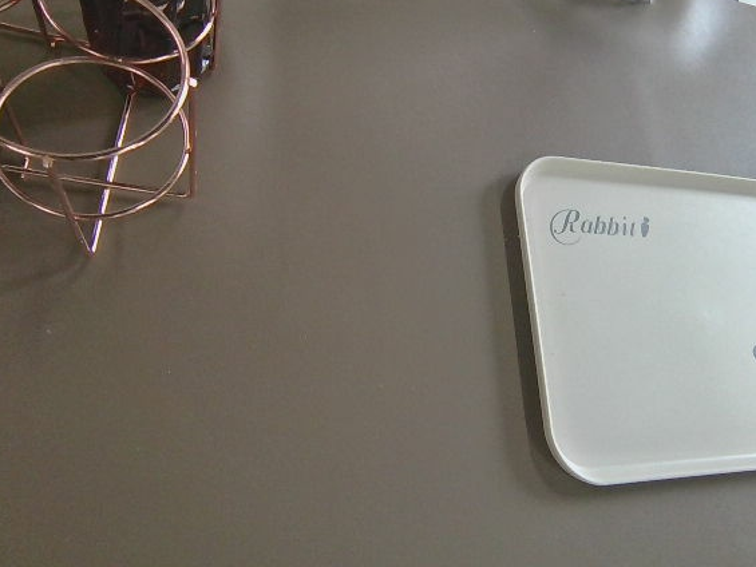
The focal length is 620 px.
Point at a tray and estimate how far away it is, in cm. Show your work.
Pixel: (657, 368)
Endpoints: (677, 170), (677, 478)
Size in pixels = 478 − 170 = 308 px
True size ≈ 22.7 cm
Distance = focal length × true size ÷ size in pixels = 620 × 22.7 ÷ 308 = 45.7 cm
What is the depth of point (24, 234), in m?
0.322
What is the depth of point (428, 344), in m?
0.377
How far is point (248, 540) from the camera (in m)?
0.309
